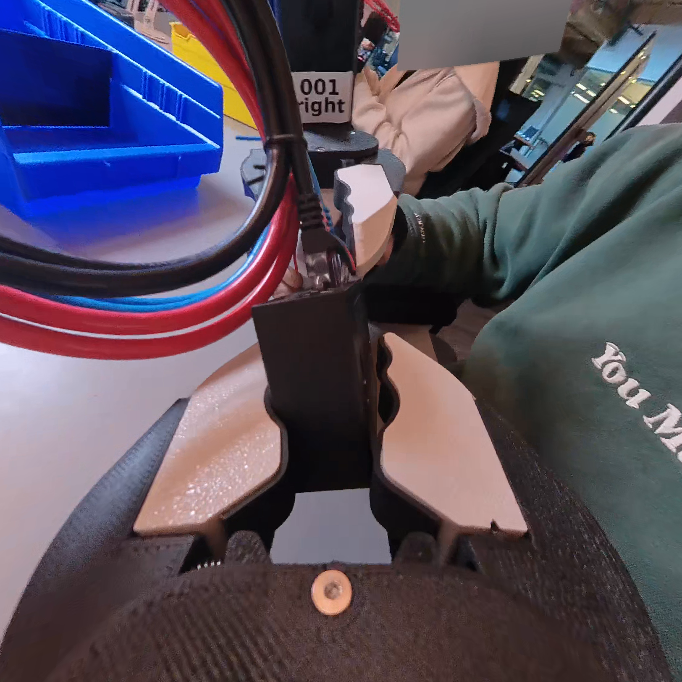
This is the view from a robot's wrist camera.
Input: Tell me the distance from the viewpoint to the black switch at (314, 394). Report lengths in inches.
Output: 3.6 inches.
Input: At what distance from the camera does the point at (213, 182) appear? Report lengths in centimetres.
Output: 42.9 centimetres.
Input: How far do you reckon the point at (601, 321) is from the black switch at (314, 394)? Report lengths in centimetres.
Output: 22.8 centimetres.
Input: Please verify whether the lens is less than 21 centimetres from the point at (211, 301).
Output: Yes.
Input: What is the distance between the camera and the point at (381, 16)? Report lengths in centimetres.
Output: 99.7 centimetres.
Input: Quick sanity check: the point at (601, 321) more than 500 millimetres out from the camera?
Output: No.
